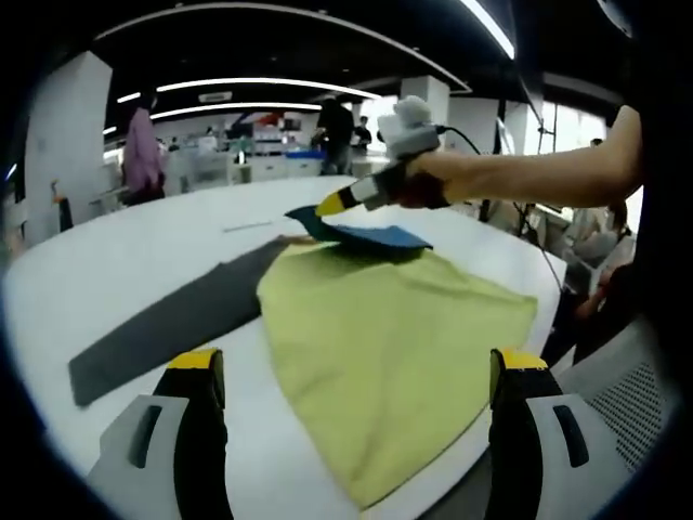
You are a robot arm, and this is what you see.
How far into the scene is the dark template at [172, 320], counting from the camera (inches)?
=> 8.1
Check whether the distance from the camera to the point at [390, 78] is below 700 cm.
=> yes
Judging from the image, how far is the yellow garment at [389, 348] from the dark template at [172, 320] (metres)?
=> 0.260
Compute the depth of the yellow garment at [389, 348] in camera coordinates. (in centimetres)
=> 22.0
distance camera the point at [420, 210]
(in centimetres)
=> 72.0
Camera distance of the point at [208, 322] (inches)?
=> 8.6
